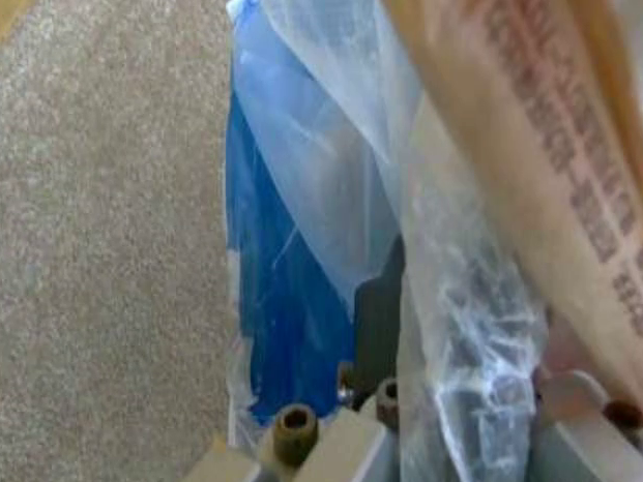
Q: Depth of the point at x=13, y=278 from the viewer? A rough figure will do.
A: 37 cm
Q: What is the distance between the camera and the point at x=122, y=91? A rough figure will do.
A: 40 cm
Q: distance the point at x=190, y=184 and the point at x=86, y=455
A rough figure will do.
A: 17 cm
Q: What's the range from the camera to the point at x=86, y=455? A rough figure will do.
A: 38 cm
